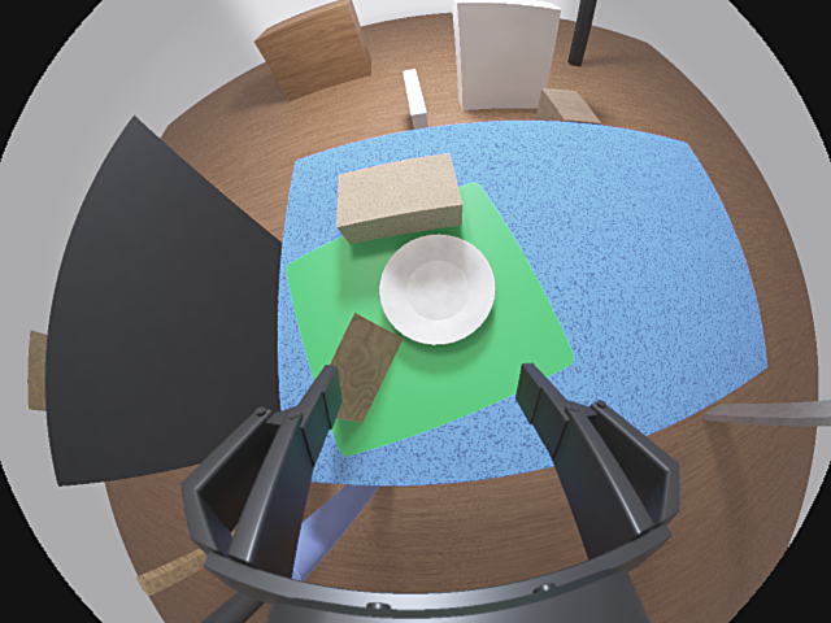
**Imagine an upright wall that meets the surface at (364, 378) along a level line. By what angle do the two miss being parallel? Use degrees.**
29

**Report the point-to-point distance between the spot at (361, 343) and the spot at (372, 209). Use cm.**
19.0

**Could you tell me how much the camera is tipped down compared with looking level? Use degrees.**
74

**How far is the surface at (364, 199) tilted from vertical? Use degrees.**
90

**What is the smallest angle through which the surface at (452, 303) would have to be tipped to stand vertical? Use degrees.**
90

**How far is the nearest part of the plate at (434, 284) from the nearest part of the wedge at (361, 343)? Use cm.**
0.7

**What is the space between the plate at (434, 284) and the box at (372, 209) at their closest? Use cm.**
2.1

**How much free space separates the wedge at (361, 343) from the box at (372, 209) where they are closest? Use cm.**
13.8

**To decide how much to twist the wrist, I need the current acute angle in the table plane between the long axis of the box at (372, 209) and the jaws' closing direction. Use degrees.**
6

